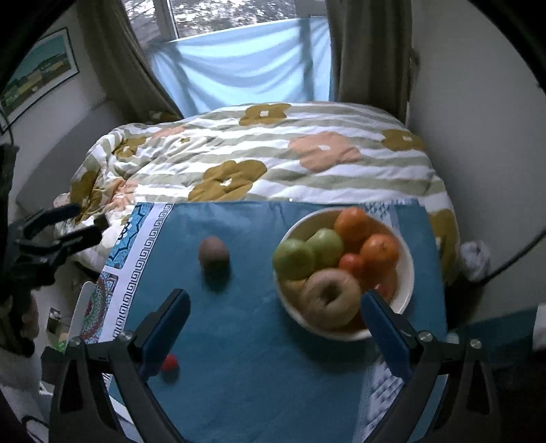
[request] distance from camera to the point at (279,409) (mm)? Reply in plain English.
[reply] Close to 191 mm.
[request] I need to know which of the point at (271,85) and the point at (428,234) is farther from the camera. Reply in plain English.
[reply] Farther: the point at (271,85)
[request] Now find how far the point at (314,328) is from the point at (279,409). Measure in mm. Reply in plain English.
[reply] They're about 119 mm apart.
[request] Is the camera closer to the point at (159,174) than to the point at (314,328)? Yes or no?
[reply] No
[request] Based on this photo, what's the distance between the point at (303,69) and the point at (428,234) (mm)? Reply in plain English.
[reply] Estimated: 1375 mm.
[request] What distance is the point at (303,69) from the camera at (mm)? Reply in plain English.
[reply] Looks like 1096 mm.
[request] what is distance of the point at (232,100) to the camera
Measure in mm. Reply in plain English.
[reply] 1315 mm, roughly.
